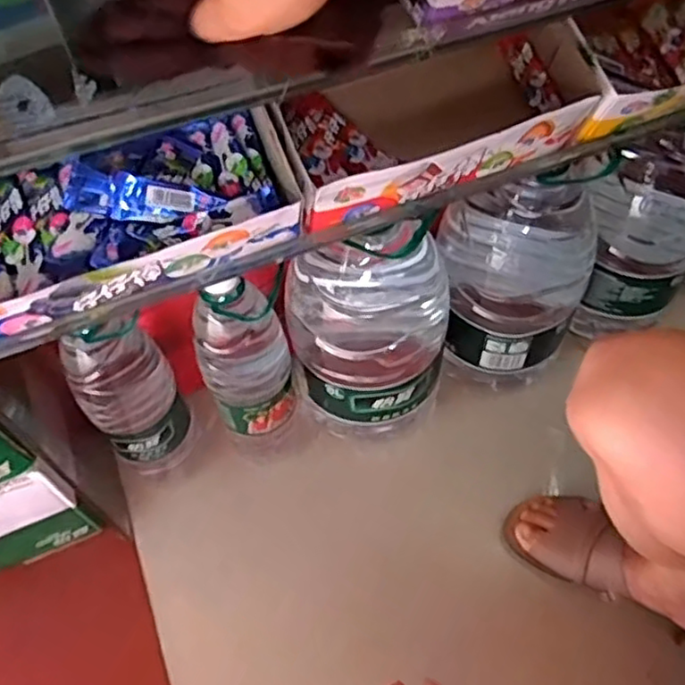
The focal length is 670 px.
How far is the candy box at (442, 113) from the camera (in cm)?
54.0
